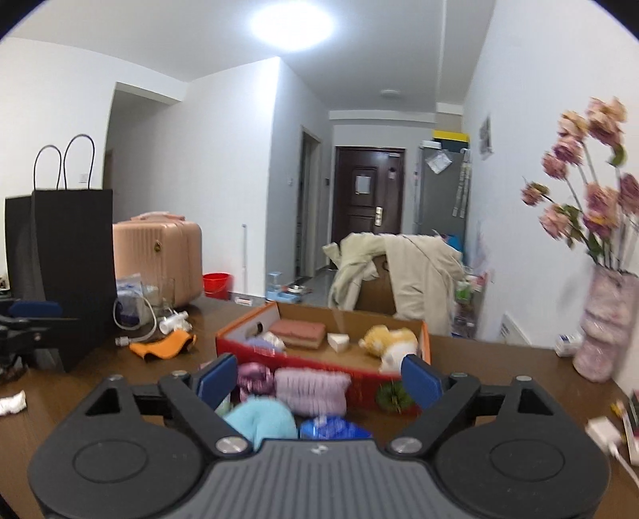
Checking: how far is the light blue fluffy ball located at (259, 421) from my camera right now (centimetres)?
Answer:
31.9
camera to the orange box located at (319, 363) distance pls
Use centimetres.
Answer:
40.0
Find the depth of the lilac knit pouch located at (312, 389). Use centimetres.
Answer:
36.0
Measure the straight-line distance from the blue packet located at (333, 430) to the spot at (483, 238). Use centimetres.
Answer:
218.8
How far does the camera sit from the blue packet located at (333, 430) (centimetres)?
Answer:
32.3
